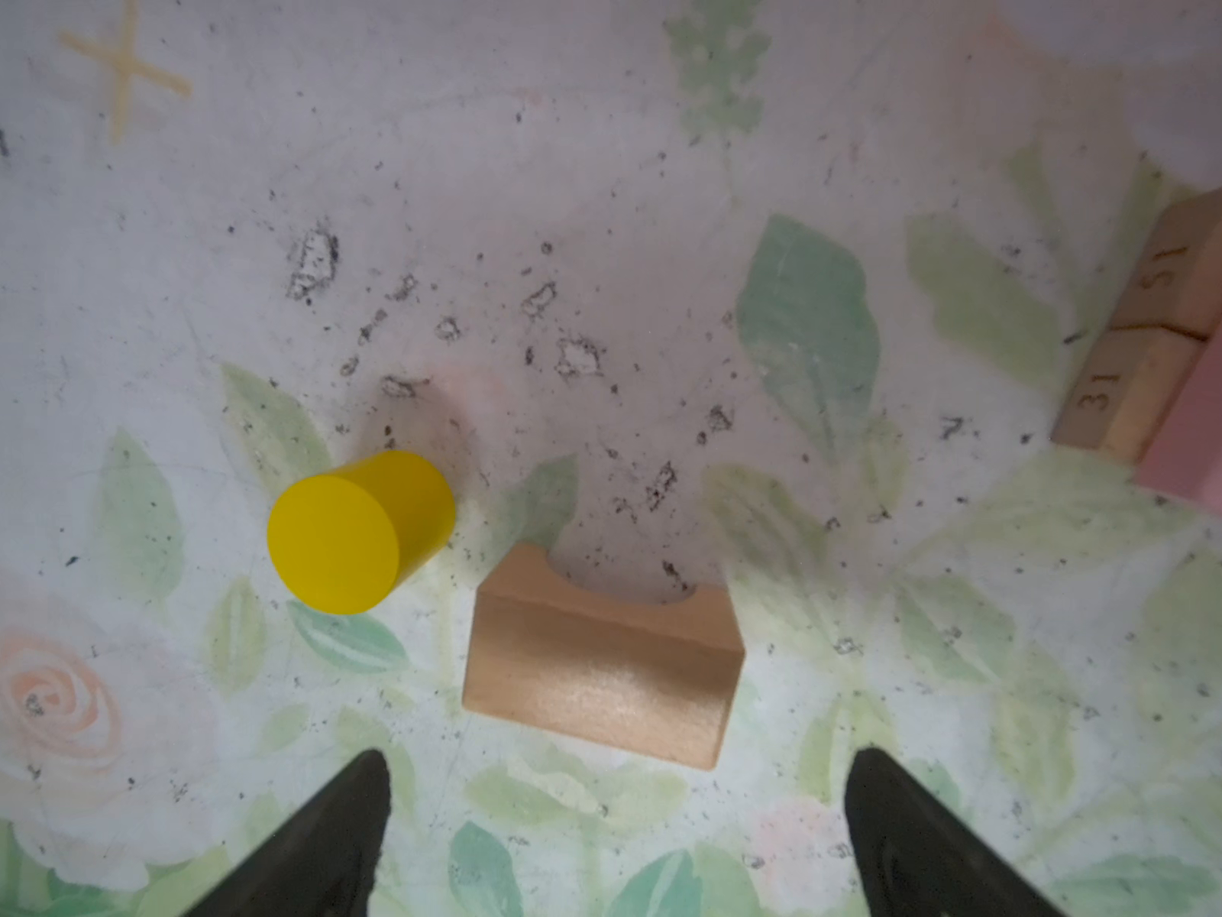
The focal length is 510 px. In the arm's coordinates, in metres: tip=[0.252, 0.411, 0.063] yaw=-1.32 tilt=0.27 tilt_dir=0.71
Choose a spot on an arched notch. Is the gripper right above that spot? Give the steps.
Arched notch: at (604, 667)
Spot straight below the gripper: (624, 709)
Error right in the image ≈ -0.005 m
Error up in the image ≈ 0.009 m
Image right, in the arm's axes = (cos(yaw), sin(yaw)) = (cos(-1.32), sin(-1.32)) = (0.248, -0.969)
Image up, in the arm's axes = (-sin(yaw), cos(yaw)) = (0.969, 0.248)
Move = error right · image right + error up · image up = -0.005 · (0.248, -0.969) + 0.009 · (0.969, 0.248) = (0.007, 0.007) m
Goal = tip + move = (0.252, 0.411) + (0.007, 0.007) = (0.259, 0.418) m
Length of the move = √(0.007² + 0.007²) = 0.010 m
Lined up (within 0.02 m)? 0.010 < 0.02, so yes
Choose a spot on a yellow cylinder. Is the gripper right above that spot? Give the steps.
Yellow cylinder: at (357, 532)
Spot straight below the gripper: (624, 709)
Error right in the image ≈ -0.058 m
Error up in the image ≈ 0.036 m
Image right, in the arm's axes = (cos(yaw), sin(yaw)) = (cos(-1.32), sin(-1.32)) = (0.248, -0.969)
Image up, in the arm's axes = (-sin(yaw), cos(yaw)) = (0.969, 0.248)
Move = error right · image right + error up · image up = -0.058 · (0.248, -0.969) + 0.036 · (0.969, 0.248) = (0.020, 0.065) m
Goal = tip + move = (0.252, 0.411) + (0.020, 0.065) = (0.272, 0.476) m
Length of the move = √(0.020² + 0.065²) = 0.068 m
Lined up (within 0.02 m)? 0.068 ≥ 0.02, so no
